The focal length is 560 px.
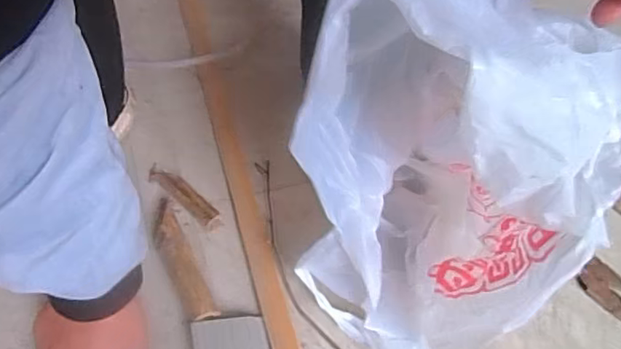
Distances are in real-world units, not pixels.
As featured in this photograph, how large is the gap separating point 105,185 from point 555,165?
0.267 metres

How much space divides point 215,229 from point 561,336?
369mm

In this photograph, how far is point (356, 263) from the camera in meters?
0.476

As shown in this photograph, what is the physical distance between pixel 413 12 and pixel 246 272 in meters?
0.352

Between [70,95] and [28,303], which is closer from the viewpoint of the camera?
[70,95]

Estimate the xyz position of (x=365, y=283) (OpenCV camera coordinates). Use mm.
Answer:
(44, 91, 477)

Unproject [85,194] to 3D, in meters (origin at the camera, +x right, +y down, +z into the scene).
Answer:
(-0.140, 0.012, 0.335)

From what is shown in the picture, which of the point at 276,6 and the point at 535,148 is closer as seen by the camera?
the point at 535,148

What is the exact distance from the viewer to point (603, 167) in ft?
1.156

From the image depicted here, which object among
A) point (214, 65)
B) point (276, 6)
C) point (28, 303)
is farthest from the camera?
point (276, 6)

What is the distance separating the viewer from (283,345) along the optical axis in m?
0.533

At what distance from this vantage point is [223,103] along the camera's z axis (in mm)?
737

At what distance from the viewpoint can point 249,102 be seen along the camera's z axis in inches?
29.61

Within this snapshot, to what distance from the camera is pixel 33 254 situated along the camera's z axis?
1.124 ft

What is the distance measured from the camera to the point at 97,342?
424 millimetres

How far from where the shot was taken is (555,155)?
12.76 inches

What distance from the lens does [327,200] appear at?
0.433 metres

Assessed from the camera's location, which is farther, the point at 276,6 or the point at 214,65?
the point at 276,6

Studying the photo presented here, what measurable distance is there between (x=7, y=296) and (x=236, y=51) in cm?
45.3

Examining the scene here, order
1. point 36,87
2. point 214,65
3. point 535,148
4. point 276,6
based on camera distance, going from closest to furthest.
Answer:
point 36,87, point 535,148, point 214,65, point 276,6

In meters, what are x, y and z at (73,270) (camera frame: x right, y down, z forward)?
(-0.154, 0.062, 0.352)

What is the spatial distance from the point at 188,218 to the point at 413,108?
0.274 m

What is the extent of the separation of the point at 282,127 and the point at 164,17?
356 millimetres
